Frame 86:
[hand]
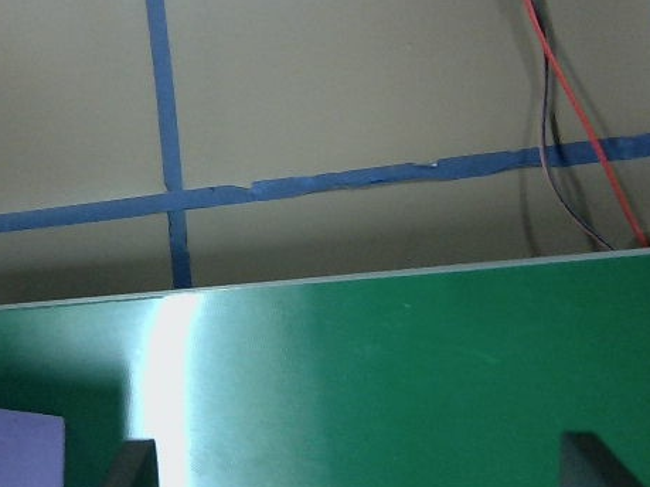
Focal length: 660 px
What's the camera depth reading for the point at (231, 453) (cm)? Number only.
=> 25.1
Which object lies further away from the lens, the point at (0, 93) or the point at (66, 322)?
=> point at (0, 93)
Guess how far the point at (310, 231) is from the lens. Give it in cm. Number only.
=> 31.5
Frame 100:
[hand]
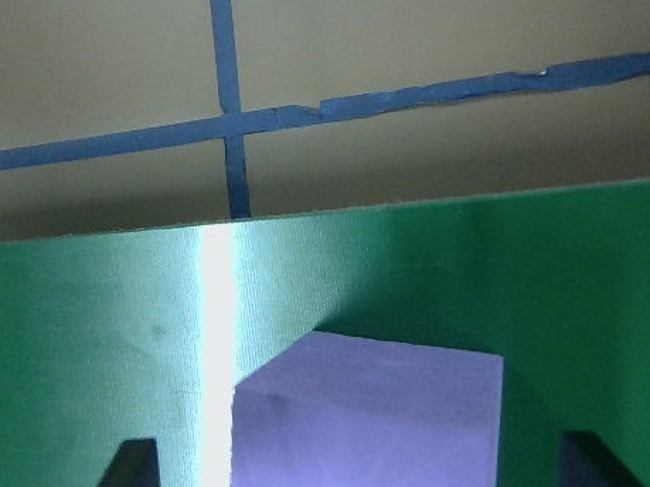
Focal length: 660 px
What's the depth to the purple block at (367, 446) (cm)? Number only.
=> 14.8
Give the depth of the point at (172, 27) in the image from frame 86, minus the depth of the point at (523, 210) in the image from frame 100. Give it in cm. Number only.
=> 13.8
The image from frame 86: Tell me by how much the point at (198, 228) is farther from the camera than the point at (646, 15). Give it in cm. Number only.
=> 5.0
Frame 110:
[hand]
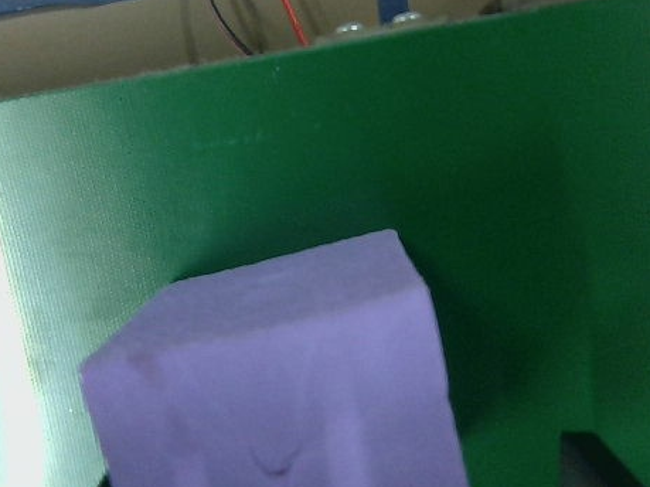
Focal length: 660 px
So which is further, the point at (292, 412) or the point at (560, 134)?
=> point at (560, 134)
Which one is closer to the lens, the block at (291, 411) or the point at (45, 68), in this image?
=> block at (291, 411)
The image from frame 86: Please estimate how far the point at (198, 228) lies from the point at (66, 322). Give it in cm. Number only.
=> 8.4
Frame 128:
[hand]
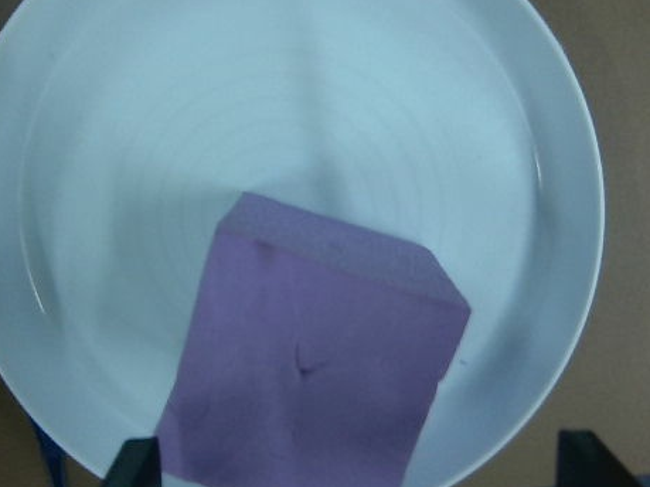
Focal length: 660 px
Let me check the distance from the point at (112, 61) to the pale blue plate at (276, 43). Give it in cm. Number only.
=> 5.1
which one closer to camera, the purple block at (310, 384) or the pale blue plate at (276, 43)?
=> purple block
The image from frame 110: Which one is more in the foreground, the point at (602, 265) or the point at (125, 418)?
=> point at (125, 418)
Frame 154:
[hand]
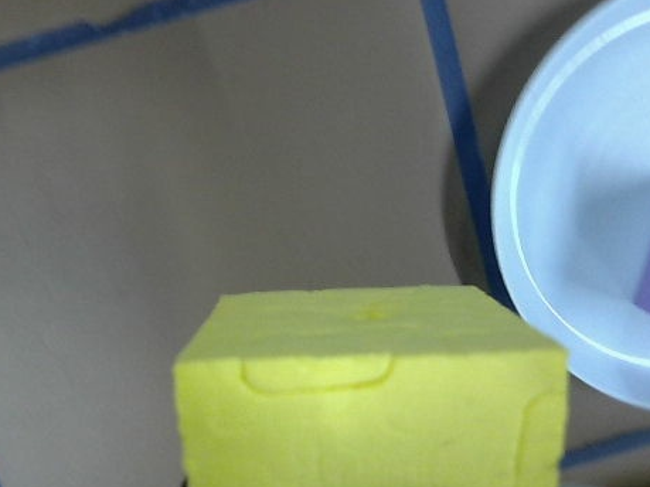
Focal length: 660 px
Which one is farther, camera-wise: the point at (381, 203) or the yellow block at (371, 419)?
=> point at (381, 203)
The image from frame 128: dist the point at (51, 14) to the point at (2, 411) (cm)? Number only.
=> 13.2
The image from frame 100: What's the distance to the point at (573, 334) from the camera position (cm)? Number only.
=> 18.6
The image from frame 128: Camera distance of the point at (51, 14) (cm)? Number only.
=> 19.0
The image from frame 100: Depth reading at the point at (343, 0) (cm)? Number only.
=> 26.8
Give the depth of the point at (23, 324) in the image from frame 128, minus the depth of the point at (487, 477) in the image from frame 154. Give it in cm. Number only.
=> 10.1
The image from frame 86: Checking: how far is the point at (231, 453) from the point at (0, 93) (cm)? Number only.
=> 23.6
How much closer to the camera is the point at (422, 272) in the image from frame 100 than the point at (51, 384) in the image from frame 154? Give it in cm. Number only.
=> 9.7
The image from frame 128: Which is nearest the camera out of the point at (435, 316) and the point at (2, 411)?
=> point at (435, 316)
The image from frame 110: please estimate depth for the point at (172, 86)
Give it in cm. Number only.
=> 15.7
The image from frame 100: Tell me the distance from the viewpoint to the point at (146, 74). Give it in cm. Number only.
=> 29.9
